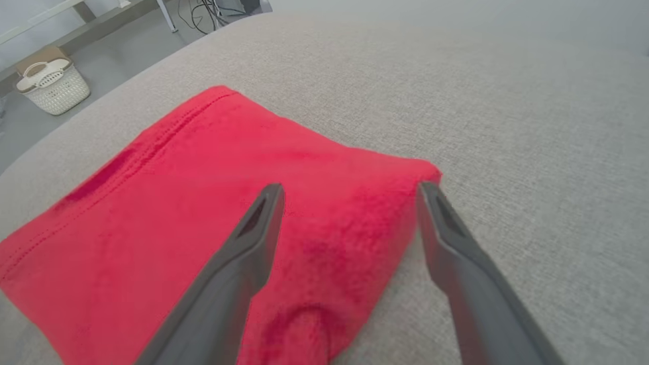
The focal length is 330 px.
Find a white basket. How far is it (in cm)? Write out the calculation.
Location: (52, 85)
Edges: (31, 100), (76, 69)
Size in the image = √((76 - 31)² + (100 - 69)²) = 55 px
Real size ≈ 17.6 cm
Distance = focal length × real size / size in the image = 330 × 17.6 / 55 = 105.6 cm
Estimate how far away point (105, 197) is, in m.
0.199
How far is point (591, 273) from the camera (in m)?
0.132
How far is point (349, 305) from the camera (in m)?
0.126
